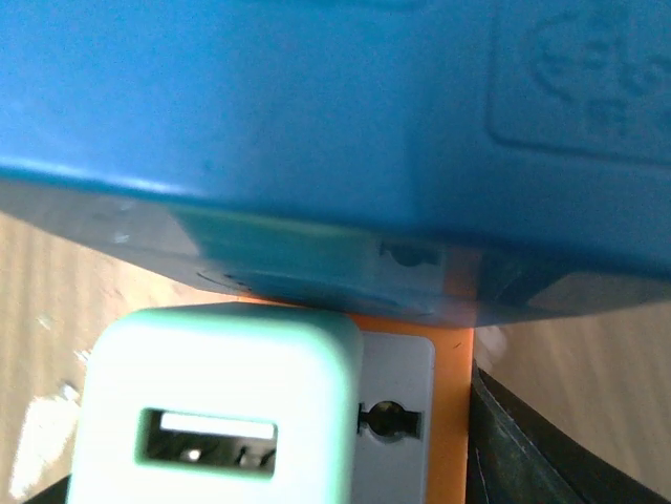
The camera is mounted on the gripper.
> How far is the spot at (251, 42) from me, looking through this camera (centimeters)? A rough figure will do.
3 centimeters
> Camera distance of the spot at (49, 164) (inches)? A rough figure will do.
1 inch
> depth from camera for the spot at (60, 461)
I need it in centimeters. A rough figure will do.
11 centimeters
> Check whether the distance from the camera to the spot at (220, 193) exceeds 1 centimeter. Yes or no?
yes
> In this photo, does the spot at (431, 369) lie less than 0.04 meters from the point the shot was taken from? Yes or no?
no
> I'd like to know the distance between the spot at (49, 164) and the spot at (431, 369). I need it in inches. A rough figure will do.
3 inches
